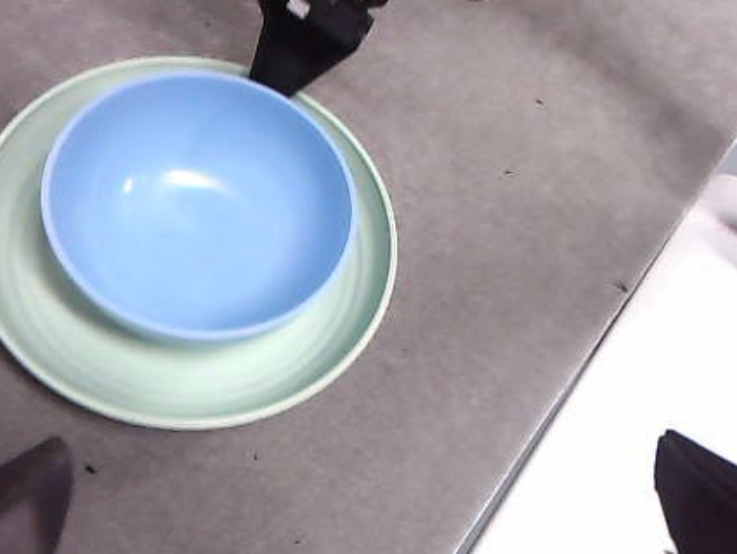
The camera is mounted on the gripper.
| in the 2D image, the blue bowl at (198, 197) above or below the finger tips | above |
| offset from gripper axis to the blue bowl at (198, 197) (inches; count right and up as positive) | [-3.8, -2.0] |
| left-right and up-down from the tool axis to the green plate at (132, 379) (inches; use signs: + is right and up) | [-4.4, -4.4] |
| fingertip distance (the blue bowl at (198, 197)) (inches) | 13.8 |
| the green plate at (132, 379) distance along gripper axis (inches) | 9.0 |
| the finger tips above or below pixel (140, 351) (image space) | below |
